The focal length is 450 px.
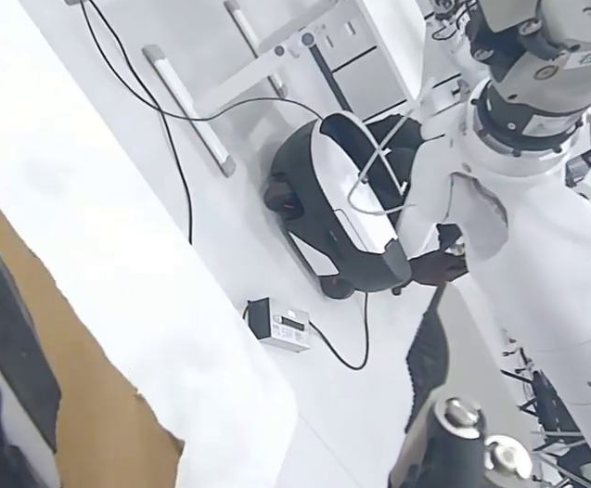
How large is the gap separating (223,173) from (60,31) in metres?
0.645

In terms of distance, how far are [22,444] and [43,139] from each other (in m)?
0.287

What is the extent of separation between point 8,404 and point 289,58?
130.5cm

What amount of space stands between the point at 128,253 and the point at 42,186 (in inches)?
3.37

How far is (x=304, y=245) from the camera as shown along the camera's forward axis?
5.891 feet

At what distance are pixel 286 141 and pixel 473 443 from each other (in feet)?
5.936

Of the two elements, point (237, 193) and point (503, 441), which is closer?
point (503, 441)

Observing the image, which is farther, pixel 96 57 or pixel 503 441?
pixel 96 57

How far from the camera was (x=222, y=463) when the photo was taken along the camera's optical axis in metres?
0.373

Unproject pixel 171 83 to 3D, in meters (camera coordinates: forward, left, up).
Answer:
(1.386, 0.392, 0.516)

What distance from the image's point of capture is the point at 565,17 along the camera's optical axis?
0.794 feet

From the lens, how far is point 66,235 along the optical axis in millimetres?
296

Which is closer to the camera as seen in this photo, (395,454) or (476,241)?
(476,241)

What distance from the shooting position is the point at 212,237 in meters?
1.376

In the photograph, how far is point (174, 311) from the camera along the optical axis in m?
0.371

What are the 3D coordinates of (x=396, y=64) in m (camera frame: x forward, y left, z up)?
(1.186, -0.248, 0.449)

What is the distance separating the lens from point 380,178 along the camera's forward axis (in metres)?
1.914

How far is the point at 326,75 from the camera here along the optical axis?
2717 mm

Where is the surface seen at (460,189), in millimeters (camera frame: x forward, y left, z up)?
(371, -125, 41)

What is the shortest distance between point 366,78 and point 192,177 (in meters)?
1.604

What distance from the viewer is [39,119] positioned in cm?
30.3

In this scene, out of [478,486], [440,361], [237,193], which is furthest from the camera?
[237,193]

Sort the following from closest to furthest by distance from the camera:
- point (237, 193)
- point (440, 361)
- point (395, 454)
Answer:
point (440, 361), point (237, 193), point (395, 454)
